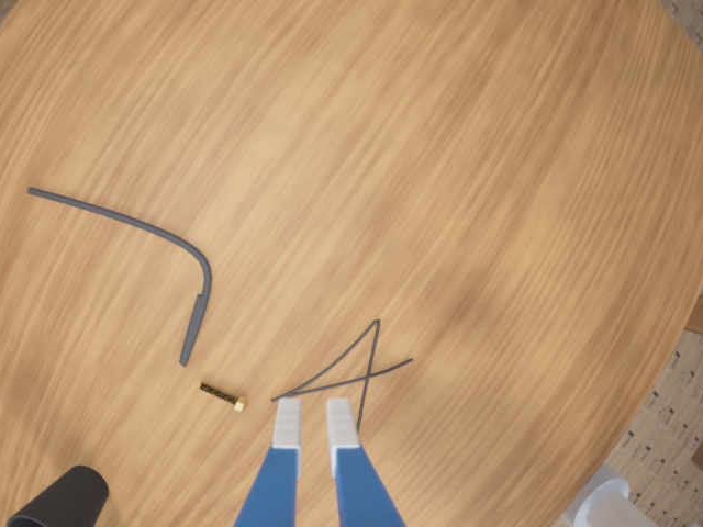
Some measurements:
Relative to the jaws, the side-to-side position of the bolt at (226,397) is 2.8 inches left.
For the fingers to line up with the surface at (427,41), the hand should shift 4.2 inches right.
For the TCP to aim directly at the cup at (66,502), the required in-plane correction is 8.6 inches left and 6.9 inches down.
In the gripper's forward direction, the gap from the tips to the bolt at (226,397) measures 7.7 inches.
